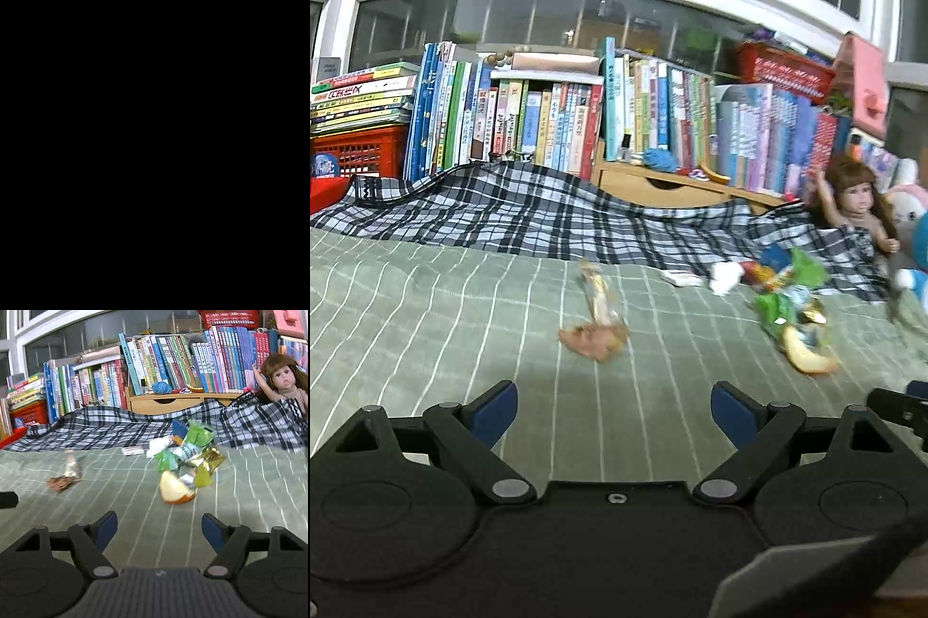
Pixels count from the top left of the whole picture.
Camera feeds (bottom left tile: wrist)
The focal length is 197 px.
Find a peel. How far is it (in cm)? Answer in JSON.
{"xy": [175, 489], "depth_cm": 27.4}
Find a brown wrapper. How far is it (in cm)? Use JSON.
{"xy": [62, 482], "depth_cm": 32.3}
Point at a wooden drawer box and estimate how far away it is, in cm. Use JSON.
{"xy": [163, 401], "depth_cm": 62.5}
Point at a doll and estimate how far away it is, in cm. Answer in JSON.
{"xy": [287, 382], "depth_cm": 40.1}
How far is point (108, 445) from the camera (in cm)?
49.1
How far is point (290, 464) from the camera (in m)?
0.310
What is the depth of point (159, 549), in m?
0.201
